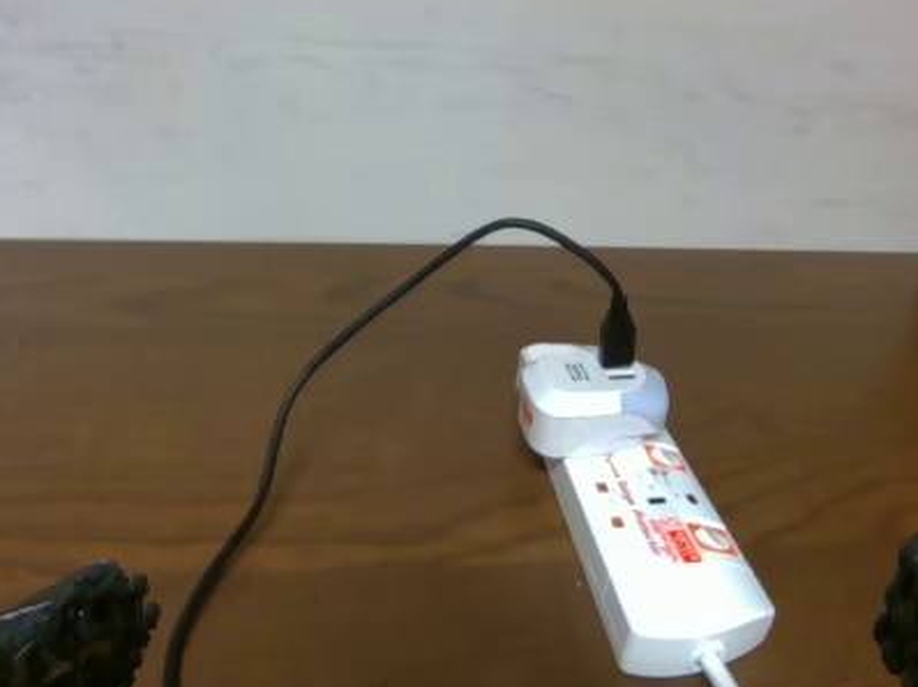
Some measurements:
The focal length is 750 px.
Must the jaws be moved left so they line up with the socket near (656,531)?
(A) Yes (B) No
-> (B) No
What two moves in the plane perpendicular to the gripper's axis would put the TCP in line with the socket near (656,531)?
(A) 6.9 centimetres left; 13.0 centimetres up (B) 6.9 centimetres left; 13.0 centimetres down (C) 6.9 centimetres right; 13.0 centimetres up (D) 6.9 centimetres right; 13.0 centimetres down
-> (D) 6.9 centimetres right; 13.0 centimetres down
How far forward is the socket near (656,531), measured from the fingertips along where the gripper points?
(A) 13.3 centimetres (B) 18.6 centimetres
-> (B) 18.6 centimetres
